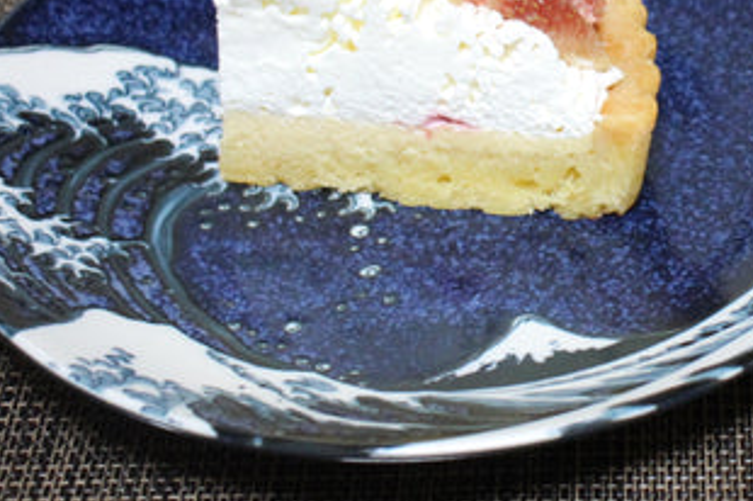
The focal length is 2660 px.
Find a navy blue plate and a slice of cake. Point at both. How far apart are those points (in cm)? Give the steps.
Navy blue plate: at (411, 280), depth ~ 52.9 cm
Slice of cake: at (436, 62), depth ~ 53.8 cm
Gap in the image plane ~ 4.4 cm
Depth gap = 53.8 - 52.9 = 0.9 cm
Total distance = sqrt(gap in the image plane**2 + depth gap**2) = sqrt(4.4**2 + 0.9**2) = 4.5 cm
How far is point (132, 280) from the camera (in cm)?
51.9
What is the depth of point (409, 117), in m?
0.544
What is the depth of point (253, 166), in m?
0.551
